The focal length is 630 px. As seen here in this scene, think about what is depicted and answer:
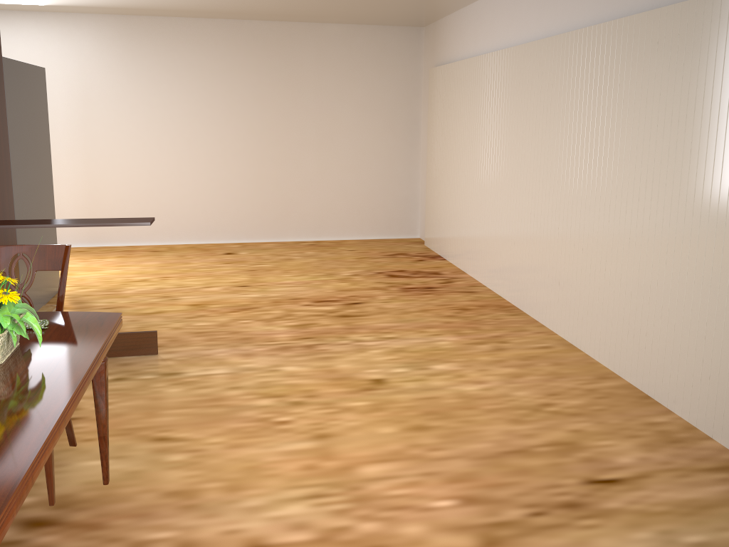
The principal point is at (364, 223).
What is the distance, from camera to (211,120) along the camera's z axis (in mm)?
6928

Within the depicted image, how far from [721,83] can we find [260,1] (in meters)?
4.17

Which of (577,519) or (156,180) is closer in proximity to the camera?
(577,519)

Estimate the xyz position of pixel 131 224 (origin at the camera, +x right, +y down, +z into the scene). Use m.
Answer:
(-1.31, 0.01, 3.52)

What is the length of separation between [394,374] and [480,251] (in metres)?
2.24

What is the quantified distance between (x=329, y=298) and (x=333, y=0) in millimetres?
2690

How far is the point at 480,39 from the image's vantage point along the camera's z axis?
5.57 metres

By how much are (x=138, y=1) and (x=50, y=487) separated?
494 cm

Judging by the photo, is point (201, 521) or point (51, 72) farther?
point (51, 72)

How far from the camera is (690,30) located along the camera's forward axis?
2896 millimetres

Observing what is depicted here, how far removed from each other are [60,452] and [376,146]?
17.2ft

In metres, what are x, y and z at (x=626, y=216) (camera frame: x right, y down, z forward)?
(1.42, -0.04, 3.40)

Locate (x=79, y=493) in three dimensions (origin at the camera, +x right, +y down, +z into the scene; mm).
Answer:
(-1064, 1010, 2348)

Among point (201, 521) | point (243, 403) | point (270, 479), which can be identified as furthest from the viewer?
point (243, 403)

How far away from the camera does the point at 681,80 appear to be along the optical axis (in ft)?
9.70

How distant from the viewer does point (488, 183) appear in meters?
5.27

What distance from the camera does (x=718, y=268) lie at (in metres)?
2.75

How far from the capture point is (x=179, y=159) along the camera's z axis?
693 centimetres

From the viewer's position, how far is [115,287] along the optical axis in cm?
522

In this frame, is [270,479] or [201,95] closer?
[270,479]

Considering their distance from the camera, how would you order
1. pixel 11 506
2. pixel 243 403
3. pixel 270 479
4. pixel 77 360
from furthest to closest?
pixel 243 403 > pixel 270 479 > pixel 77 360 > pixel 11 506

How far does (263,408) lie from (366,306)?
1.79 metres

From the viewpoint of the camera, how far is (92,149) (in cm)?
674
